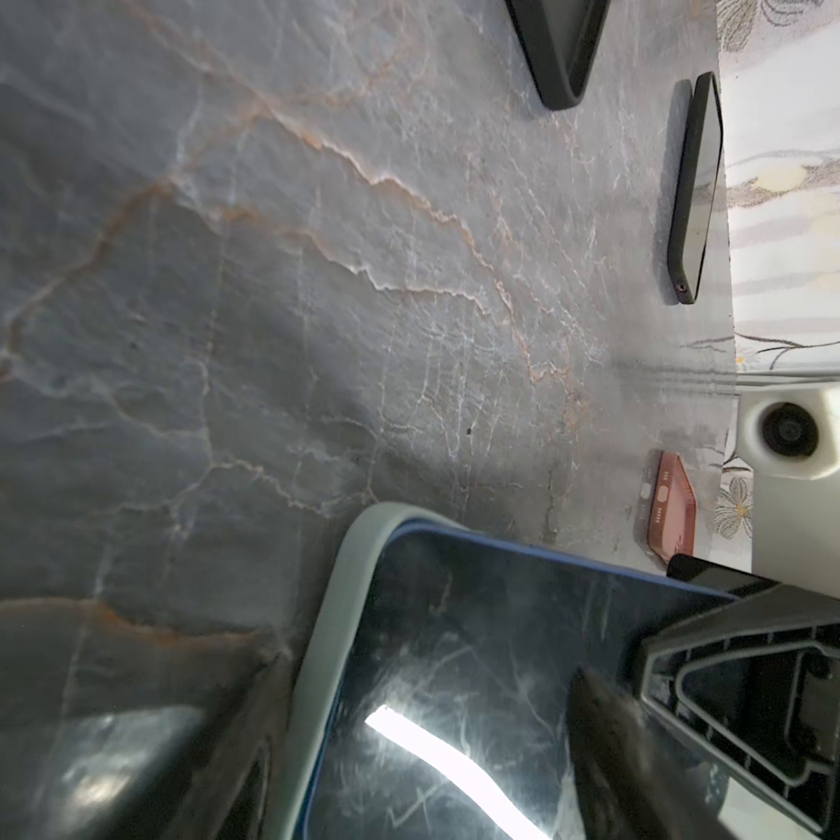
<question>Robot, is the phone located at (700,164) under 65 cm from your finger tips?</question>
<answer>Yes</answer>
